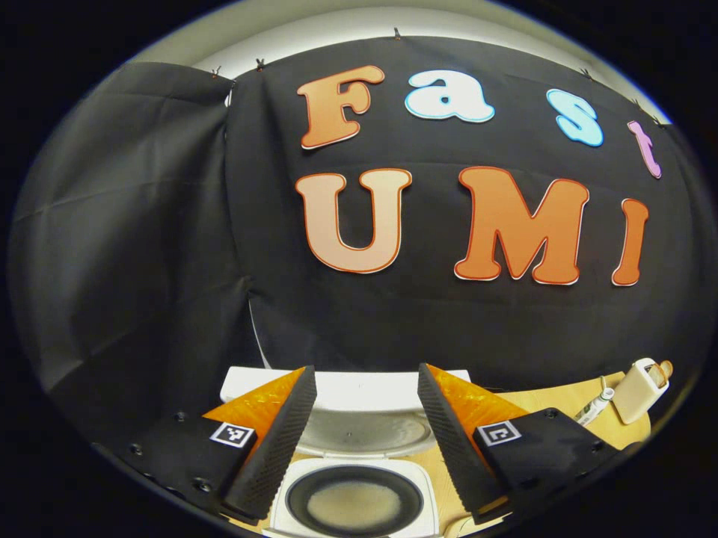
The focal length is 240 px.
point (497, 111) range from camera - 42.3 cm
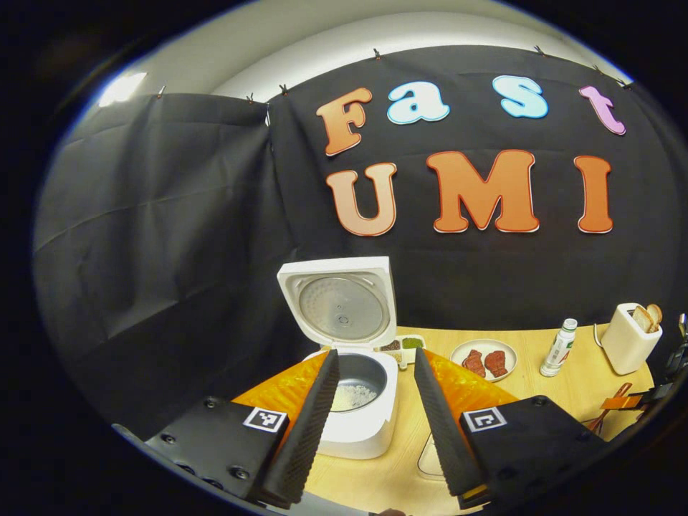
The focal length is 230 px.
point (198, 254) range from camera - 75.2 cm
